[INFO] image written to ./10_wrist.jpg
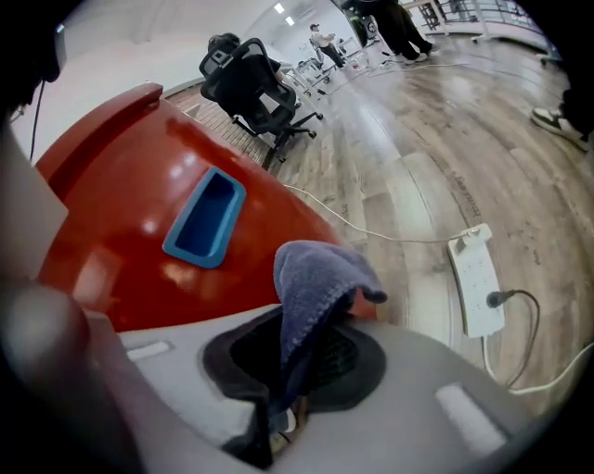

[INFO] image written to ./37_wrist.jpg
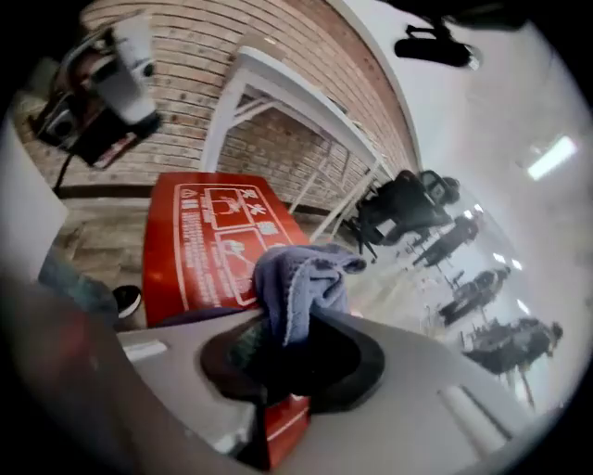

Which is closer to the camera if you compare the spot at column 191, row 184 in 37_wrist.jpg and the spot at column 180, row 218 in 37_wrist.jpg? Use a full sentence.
Between the spot at column 191, row 184 in 37_wrist.jpg and the spot at column 180, row 218 in 37_wrist.jpg, the lens is nearest to the spot at column 180, row 218 in 37_wrist.jpg.
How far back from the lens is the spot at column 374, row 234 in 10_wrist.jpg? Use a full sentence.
Looking through the camera, the spot at column 374, row 234 in 10_wrist.jpg is about 41.3 centimeters away.
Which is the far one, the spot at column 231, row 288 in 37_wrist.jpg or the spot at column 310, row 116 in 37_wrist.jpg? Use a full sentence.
When the spot at column 231, row 288 in 37_wrist.jpg and the spot at column 310, row 116 in 37_wrist.jpg are compared by camera distance, the farther is the spot at column 310, row 116 in 37_wrist.jpg.
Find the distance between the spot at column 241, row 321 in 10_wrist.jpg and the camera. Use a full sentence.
The camera is separated from the spot at column 241, row 321 in 10_wrist.jpg by 7.4 centimeters.
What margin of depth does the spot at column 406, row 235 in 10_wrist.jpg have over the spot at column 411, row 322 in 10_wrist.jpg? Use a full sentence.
The extra depth of the spot at column 406, row 235 in 10_wrist.jpg over the spot at column 411, row 322 in 10_wrist.jpg is 8.8 centimeters.
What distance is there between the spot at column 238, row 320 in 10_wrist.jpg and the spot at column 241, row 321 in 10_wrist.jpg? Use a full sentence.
The straight-line distance between the spot at column 238, row 320 in 10_wrist.jpg and the spot at column 241, row 321 in 10_wrist.jpg is 0.2 centimeters.
